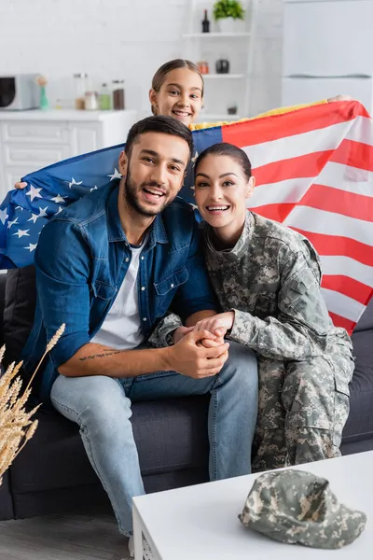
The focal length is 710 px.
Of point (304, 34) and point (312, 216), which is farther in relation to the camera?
point (304, 34)

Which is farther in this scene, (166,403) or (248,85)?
(248,85)

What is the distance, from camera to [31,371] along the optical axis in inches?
83.9

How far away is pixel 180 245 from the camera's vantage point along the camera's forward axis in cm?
210

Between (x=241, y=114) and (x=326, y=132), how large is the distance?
9.43ft

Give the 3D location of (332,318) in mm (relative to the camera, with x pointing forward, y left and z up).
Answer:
(2502, -511, -136)

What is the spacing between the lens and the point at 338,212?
8.05ft

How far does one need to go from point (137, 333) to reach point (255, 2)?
356cm

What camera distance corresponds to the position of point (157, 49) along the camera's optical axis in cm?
531

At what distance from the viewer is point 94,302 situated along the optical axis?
2012mm

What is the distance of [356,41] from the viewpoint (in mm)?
4348

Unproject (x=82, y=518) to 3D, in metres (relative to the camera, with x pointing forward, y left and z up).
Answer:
(2.16, 0.31, -0.72)

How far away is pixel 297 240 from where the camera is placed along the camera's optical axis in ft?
6.85

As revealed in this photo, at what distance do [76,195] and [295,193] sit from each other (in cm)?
74

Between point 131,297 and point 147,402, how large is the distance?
1.01 ft

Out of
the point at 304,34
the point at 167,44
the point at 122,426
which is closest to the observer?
the point at 122,426

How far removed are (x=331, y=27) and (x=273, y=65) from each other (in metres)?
0.75

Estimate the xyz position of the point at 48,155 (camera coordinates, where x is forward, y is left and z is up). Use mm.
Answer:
(5113, 992, 892)

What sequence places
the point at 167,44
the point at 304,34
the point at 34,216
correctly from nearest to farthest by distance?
the point at 34,216, the point at 304,34, the point at 167,44

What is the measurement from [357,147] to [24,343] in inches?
50.8

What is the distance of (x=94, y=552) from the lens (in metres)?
1.99

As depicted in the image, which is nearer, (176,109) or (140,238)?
(140,238)

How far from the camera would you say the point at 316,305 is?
203cm
